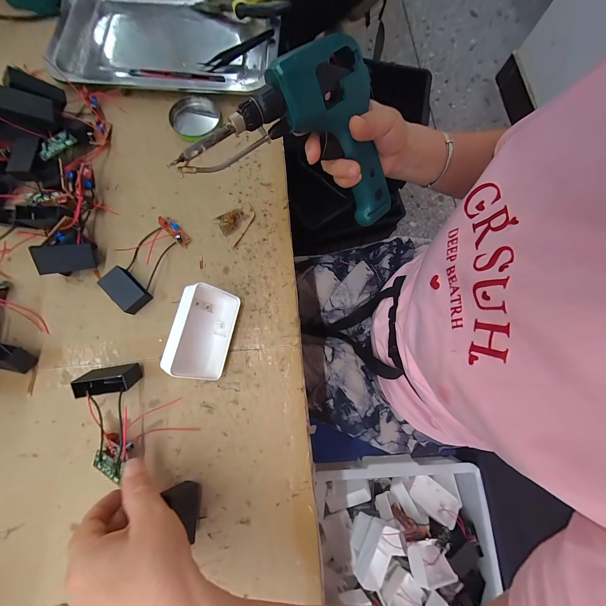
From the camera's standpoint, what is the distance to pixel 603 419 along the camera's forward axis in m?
0.128

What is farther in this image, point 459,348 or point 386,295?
point 386,295

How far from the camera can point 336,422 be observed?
44.9 cm

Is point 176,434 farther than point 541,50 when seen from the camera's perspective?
No

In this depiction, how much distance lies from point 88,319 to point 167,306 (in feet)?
0.287

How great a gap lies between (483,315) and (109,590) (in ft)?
1.028

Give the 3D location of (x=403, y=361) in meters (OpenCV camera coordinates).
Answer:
(0.134, 0.078, 0.339)

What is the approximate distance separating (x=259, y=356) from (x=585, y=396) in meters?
0.247

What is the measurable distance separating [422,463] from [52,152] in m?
0.752

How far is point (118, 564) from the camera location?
0.164 m

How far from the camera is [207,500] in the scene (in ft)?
0.821

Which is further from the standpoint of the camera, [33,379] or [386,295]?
[386,295]

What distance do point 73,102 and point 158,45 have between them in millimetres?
233

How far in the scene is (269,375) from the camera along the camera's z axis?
0.277 metres

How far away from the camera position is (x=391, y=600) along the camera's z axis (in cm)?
40.7

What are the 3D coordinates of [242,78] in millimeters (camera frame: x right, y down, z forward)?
(-90, -335, 380)

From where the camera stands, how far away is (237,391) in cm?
27.4

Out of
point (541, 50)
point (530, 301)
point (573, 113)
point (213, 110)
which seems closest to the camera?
point (530, 301)

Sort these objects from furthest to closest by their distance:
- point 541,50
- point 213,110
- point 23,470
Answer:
point 541,50 > point 213,110 > point 23,470

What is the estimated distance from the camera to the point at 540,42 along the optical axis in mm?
1078

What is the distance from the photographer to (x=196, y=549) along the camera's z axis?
0.239 meters

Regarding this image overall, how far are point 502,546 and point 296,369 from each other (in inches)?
21.41

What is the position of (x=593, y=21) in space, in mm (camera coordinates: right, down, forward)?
(1131, -1094, 993)
